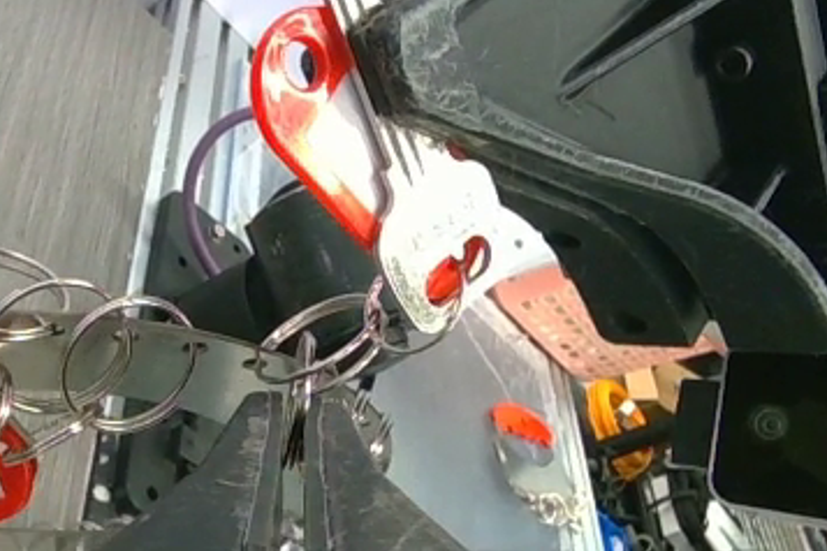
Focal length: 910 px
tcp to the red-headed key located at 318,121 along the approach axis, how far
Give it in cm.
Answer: Looks like 1.1 cm.
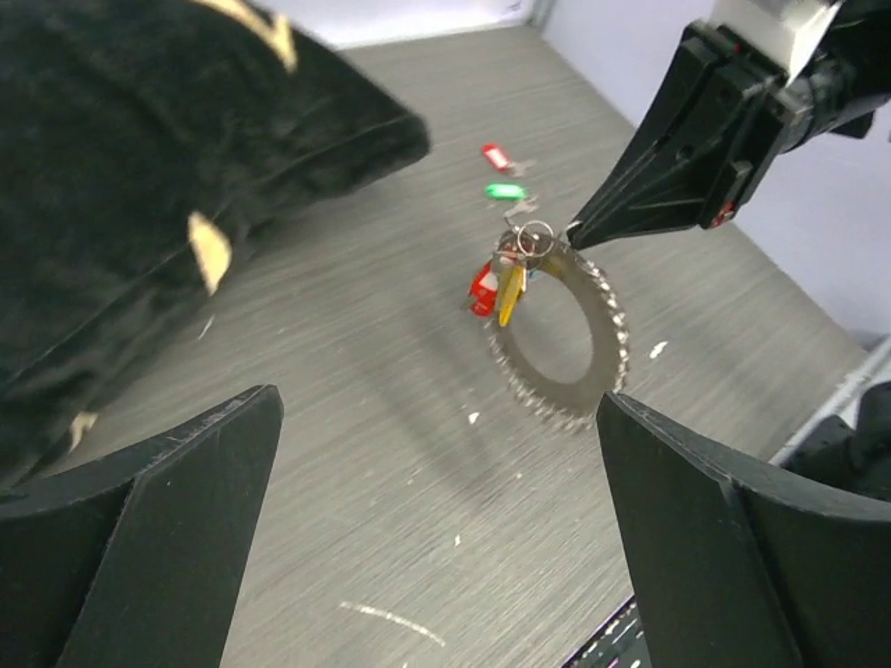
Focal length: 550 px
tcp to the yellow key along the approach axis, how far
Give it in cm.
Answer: Looks like 18.4 cm.
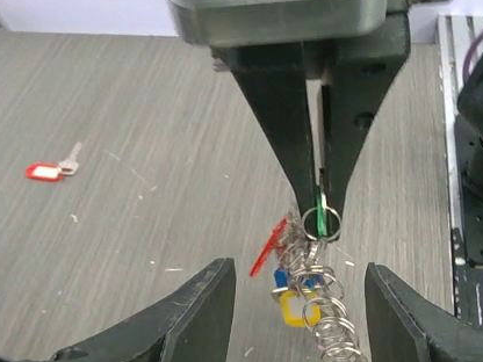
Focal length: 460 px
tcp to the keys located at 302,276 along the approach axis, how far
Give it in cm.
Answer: Looks like 4.0 cm.
